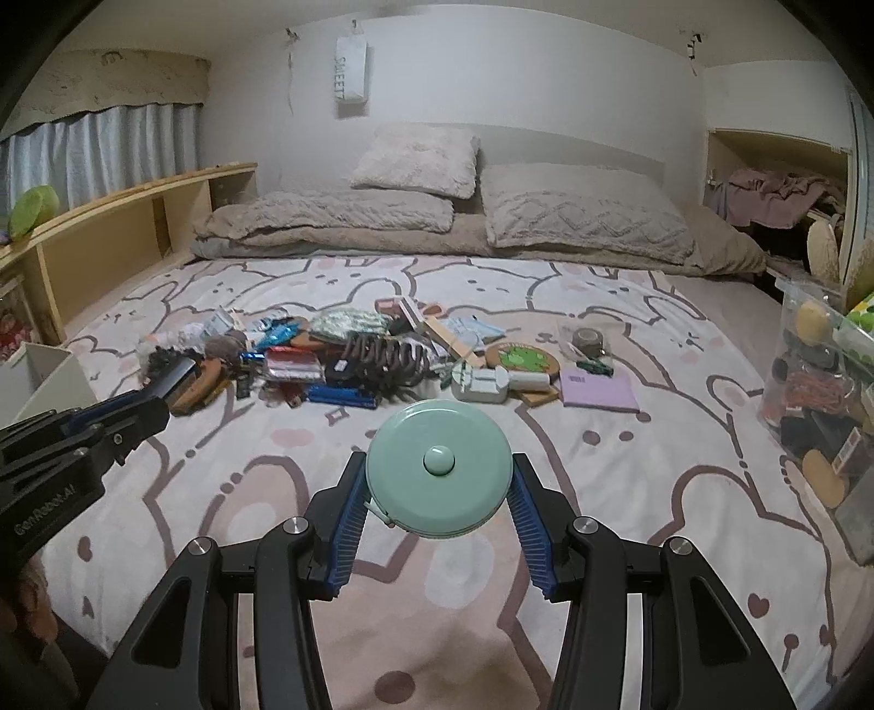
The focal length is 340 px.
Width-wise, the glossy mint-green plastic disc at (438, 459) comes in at 4.7 cm.
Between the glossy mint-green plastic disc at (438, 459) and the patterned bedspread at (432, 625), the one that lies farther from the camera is the patterned bedspread.
